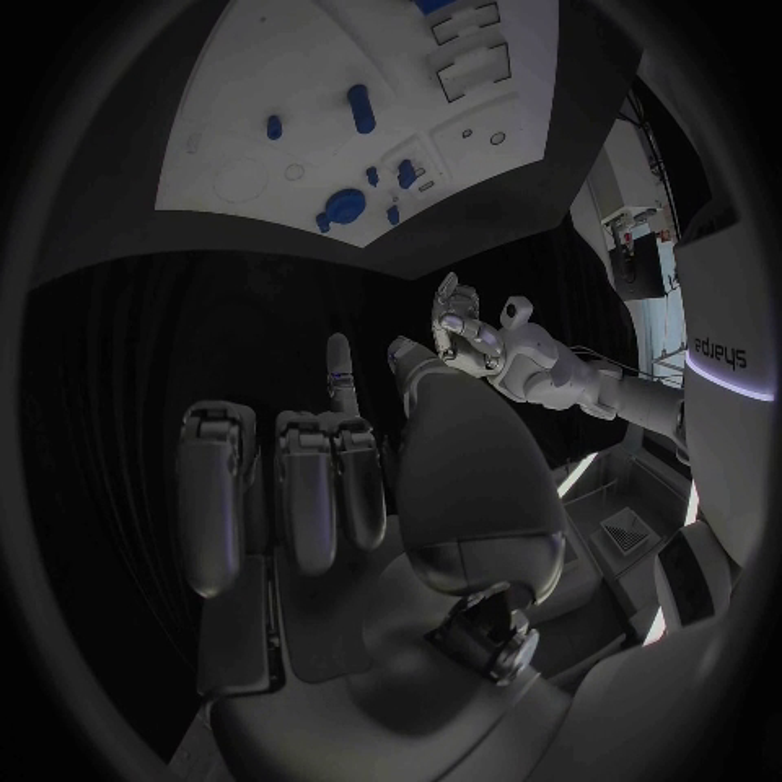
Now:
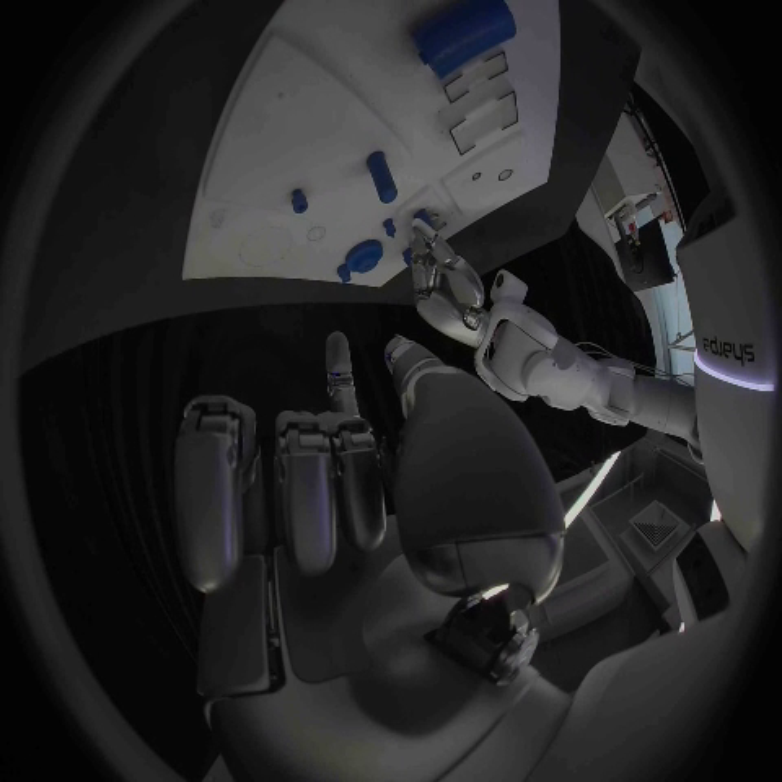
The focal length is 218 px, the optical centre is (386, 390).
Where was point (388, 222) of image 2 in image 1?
[371, 170]
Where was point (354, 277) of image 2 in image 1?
[334, 229]
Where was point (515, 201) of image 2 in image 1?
[508, 174]
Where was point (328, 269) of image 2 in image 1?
[306, 216]
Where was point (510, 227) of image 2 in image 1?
[502, 204]
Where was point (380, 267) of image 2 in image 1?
[362, 222]
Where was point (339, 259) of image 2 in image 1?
[318, 207]
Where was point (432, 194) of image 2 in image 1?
[419, 146]
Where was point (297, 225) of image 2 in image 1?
[274, 160]
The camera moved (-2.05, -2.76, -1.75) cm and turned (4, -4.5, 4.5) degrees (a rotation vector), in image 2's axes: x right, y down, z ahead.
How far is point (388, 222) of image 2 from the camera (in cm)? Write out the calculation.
In image 1: (371, 170)
Lens distortion: too large to triangulate
Depth ~ 26.1 cm
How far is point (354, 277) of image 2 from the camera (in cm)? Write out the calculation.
In image 1: (334, 229)
Lens distortion: too large to triangulate
Depth ~ 38.6 cm
